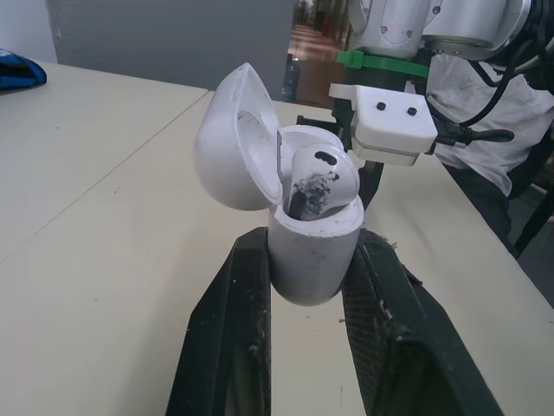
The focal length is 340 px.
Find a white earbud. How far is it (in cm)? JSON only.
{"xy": [325, 178], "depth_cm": 6.8}
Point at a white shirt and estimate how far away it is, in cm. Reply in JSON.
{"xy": [459, 93], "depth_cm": 95.7}
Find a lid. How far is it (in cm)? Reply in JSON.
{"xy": [243, 179], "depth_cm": 6.1}
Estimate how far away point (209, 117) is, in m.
0.065
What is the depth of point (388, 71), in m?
0.241
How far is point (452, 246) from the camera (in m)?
0.308
